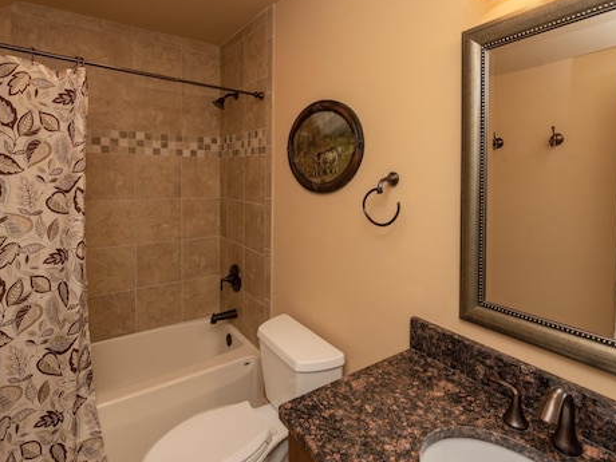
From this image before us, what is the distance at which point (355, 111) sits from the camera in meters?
1.38

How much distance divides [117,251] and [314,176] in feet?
4.91

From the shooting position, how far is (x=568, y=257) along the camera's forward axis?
0.86 metres

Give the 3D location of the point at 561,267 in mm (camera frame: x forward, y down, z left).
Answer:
(872, 89, -642)

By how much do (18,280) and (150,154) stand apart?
1.13 metres

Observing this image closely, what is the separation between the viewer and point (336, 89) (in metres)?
1.47

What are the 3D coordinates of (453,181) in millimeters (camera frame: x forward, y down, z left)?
(1054, -156, -449)

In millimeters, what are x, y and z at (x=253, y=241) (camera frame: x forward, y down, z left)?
(2221, 61, 348)

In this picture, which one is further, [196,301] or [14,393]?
[196,301]

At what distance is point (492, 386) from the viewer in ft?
3.20

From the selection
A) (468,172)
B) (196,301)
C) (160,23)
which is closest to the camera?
(468,172)

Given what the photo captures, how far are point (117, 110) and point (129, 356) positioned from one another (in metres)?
1.63

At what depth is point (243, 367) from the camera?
2.03m

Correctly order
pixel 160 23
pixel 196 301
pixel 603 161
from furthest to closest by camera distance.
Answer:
pixel 196 301 → pixel 160 23 → pixel 603 161

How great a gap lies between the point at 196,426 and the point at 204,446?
0.37ft

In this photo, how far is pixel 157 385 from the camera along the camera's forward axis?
70.2 inches

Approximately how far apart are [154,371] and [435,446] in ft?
7.18

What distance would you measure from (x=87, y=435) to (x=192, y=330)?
3.20 feet

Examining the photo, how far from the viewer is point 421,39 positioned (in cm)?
110

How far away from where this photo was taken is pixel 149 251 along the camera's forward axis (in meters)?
2.40

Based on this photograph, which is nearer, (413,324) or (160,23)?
(413,324)

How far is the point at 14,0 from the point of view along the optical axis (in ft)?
6.09

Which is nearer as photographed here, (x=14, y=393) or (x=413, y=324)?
(x=413, y=324)
